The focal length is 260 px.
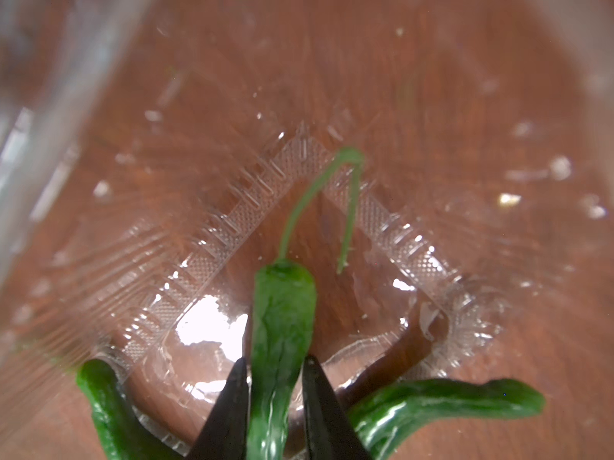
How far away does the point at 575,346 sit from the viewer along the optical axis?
0.334 ft

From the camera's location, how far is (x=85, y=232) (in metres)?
0.082

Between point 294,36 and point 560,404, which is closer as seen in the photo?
point 294,36

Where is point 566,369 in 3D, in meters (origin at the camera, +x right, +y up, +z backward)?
(0.094, -0.048, -0.105)

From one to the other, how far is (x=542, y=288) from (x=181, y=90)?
13.0 centimetres

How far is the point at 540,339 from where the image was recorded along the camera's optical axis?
101 mm

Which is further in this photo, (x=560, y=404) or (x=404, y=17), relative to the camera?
(x=560, y=404)

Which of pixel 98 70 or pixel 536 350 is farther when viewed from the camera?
pixel 536 350

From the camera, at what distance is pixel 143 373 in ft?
0.327

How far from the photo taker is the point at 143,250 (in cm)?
8.5

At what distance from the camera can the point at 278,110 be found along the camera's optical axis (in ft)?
0.245

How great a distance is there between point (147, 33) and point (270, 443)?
0.127 metres

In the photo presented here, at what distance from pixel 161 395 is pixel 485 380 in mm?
129

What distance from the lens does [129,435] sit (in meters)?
0.092

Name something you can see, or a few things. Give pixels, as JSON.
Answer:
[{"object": "open clear box", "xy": [225, 222]}]

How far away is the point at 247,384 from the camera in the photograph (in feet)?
0.275

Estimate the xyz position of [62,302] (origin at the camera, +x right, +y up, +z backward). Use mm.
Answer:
(-93, -26, -89)

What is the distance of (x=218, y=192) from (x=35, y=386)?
0.383 ft
